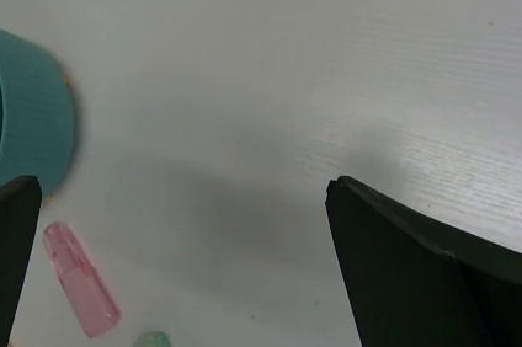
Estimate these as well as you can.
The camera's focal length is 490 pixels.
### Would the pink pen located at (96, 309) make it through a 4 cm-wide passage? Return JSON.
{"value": true}

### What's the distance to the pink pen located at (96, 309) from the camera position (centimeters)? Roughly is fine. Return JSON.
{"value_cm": 33}

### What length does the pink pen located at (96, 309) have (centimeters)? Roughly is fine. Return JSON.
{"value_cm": 8}

